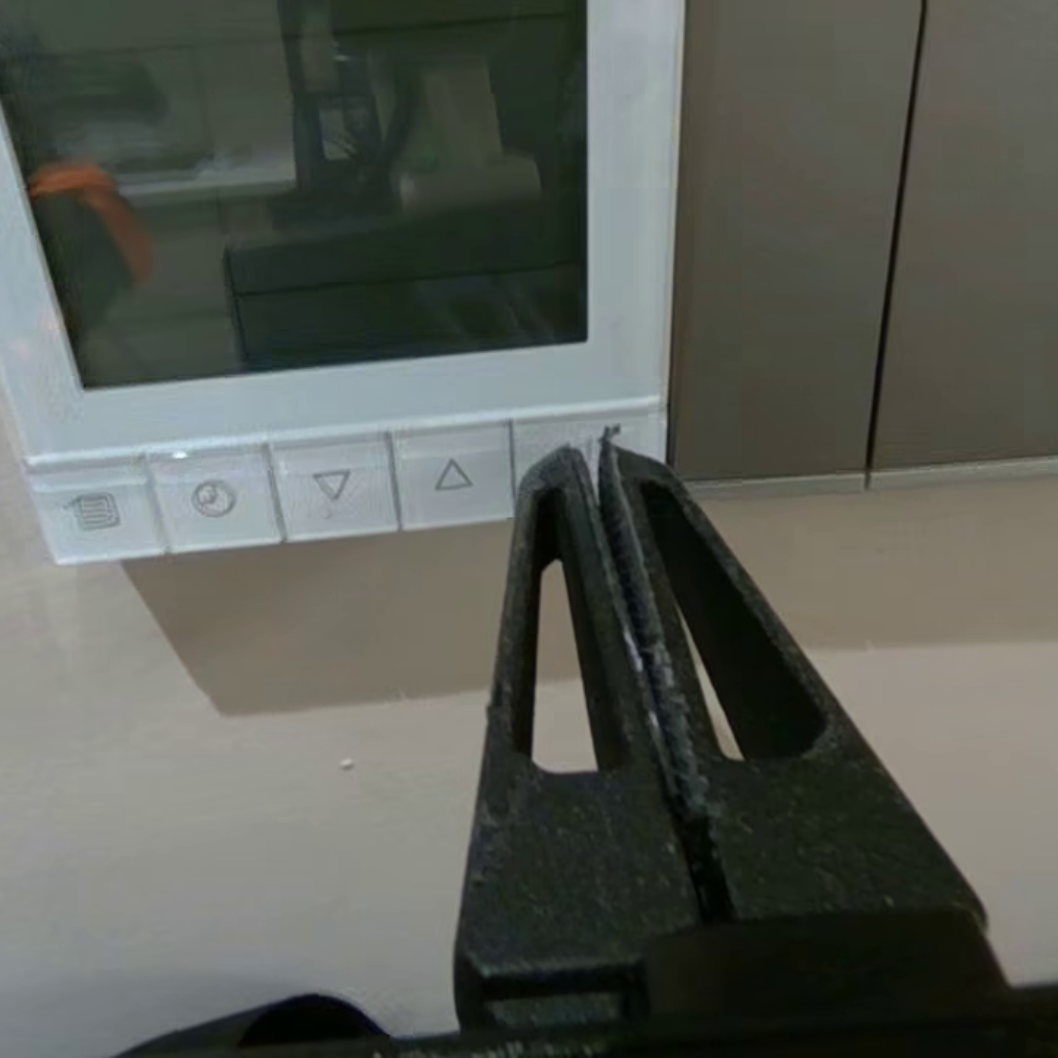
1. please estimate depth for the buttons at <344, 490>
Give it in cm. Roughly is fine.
12
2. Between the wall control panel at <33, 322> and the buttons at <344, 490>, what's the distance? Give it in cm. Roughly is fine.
4
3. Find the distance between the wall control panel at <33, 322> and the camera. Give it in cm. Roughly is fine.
11
